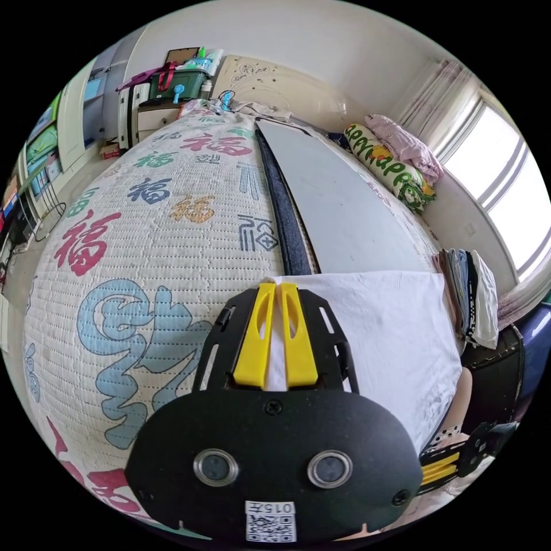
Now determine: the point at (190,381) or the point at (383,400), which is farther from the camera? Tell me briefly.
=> The point at (383,400) is the farther one.
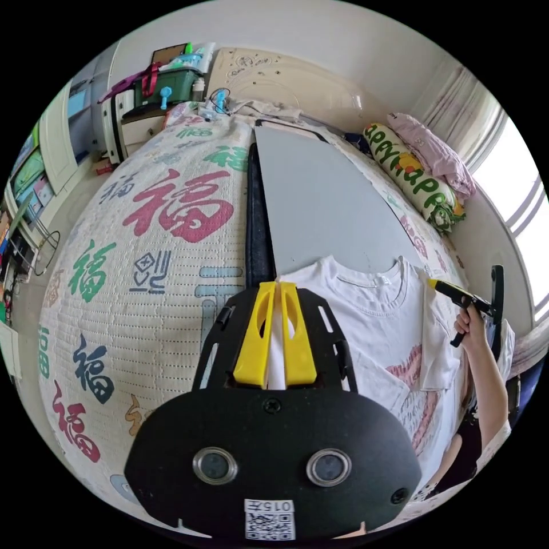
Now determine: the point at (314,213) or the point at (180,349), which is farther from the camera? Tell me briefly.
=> The point at (314,213) is the farther one.
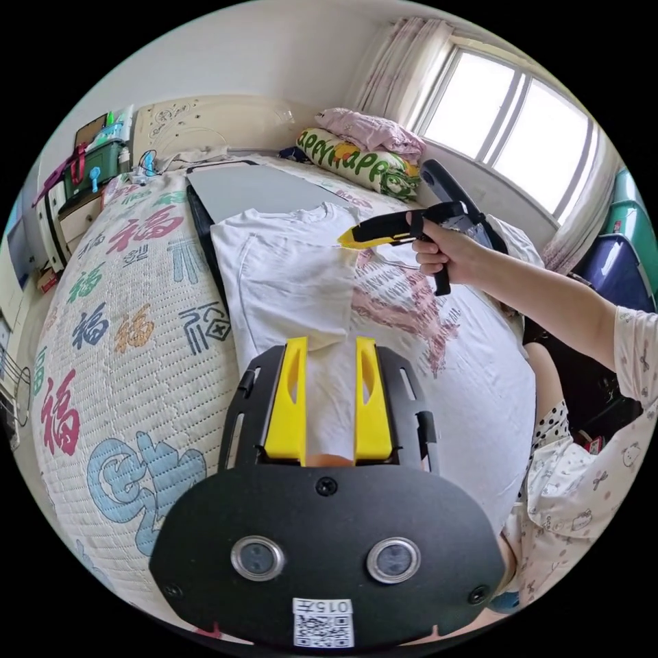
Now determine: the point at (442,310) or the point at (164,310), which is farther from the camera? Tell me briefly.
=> The point at (442,310) is the farther one.
